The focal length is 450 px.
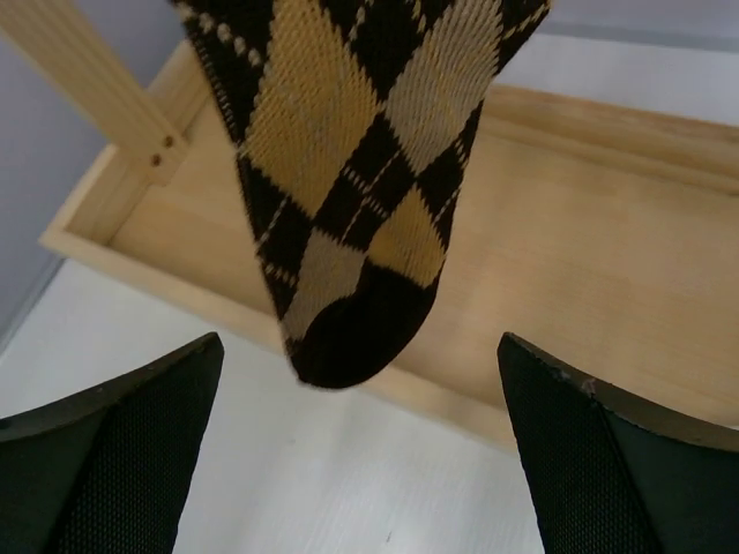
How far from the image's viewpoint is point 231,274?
362mm

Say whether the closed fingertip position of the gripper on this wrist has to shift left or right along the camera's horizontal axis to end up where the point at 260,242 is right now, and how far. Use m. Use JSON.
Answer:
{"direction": "left", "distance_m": 0.023}

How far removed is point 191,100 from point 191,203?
0.104 meters

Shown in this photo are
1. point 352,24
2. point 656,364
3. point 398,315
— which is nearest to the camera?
point 352,24

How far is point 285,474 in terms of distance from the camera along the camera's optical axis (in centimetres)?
29.8

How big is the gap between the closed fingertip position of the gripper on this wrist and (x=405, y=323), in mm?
35

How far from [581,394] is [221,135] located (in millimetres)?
407

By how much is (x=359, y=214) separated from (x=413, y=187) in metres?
0.019

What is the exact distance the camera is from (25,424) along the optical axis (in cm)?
7.8

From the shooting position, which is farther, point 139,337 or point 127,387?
point 139,337

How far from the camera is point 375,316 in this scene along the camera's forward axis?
0.168 m

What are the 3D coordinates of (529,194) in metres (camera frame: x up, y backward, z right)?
(0.065, -0.340, 0.121)

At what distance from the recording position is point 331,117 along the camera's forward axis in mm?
102

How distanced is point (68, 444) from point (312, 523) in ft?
0.801

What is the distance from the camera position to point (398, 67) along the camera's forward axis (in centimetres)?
10.2

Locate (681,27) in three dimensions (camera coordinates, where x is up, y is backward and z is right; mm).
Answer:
(215, -380, 265)

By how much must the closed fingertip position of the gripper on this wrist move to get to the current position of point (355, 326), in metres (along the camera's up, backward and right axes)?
(0.004, -0.015, -0.001)

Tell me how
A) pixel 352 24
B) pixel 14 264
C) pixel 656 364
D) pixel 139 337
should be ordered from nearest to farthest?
1. pixel 352 24
2. pixel 656 364
3. pixel 139 337
4. pixel 14 264

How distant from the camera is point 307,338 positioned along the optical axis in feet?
0.493

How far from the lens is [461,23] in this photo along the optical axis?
0.101m

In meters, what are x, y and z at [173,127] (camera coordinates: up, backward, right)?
(0.135, -0.396, -0.173)

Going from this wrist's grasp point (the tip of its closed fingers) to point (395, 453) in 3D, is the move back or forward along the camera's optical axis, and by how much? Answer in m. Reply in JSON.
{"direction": "forward", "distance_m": 0.142}

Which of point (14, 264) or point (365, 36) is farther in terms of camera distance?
point (14, 264)

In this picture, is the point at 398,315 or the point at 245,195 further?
the point at 398,315

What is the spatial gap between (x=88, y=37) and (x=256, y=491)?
0.327 m

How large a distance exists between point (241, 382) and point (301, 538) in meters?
0.112

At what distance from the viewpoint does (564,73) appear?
385 millimetres
